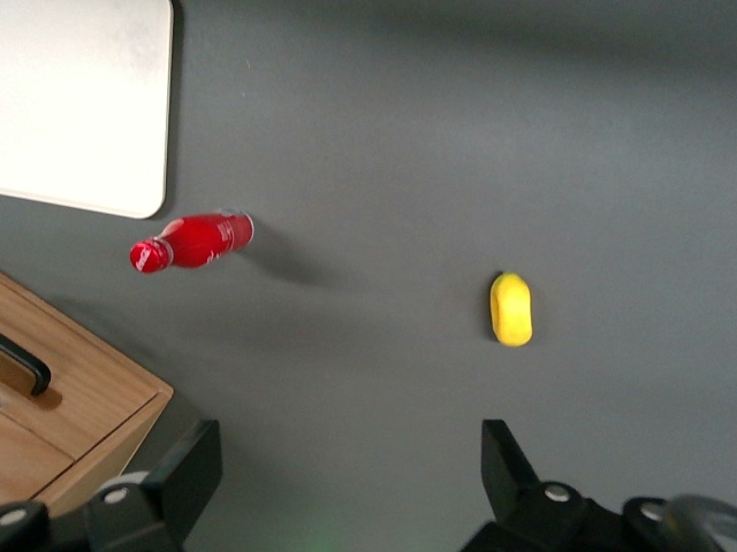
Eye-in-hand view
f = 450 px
**For the coke bottle seen at (190, 240) and the cabinet seen at (69, 392), which is farther from the camera? Return JSON.**
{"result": "cabinet"}

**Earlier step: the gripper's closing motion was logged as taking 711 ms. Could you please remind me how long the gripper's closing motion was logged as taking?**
The gripper's closing motion was logged as taking 711 ms.

**Please tell me the depth of the surface at (159, 123) as seen from the camera. [centimeters] Return JSON.**
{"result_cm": 51.6}

**From where this photo was taken, how far away is the cream-beige tray seen at (81, 104)? [centimeters] Return JSON.**
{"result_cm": 51.8}

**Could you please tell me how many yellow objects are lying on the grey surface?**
Just one

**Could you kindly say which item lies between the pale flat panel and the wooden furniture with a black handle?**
The red bottle

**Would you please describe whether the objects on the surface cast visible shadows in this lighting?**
Yes, soft shadows

